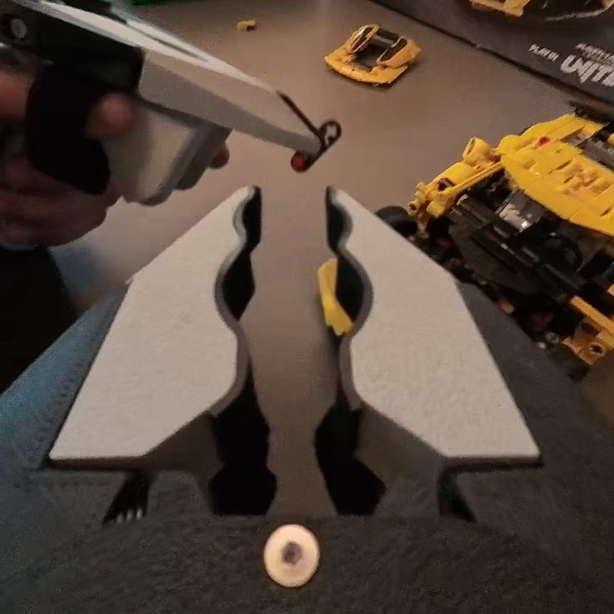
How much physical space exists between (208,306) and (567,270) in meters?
0.203

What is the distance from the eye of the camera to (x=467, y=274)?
0.769 feet

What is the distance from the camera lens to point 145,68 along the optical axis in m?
0.135

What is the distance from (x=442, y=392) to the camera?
7.5cm

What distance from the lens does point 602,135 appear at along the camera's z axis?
306 millimetres

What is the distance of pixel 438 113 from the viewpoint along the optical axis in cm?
39.1

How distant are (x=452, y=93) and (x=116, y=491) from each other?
45.7 centimetres

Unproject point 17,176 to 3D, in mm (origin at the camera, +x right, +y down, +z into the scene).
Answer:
(-114, -53, 172)

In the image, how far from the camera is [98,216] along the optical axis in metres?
0.208

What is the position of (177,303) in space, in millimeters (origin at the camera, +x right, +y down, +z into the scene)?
(-25, -2, 90)

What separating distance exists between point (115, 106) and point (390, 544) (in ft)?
0.489

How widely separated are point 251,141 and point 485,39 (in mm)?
337

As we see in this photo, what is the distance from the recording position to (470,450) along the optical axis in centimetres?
6.8

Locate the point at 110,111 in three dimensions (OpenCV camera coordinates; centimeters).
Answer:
(-6.6, -6.7, 14.4)

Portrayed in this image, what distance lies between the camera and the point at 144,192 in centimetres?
16.5

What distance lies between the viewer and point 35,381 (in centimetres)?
7.6
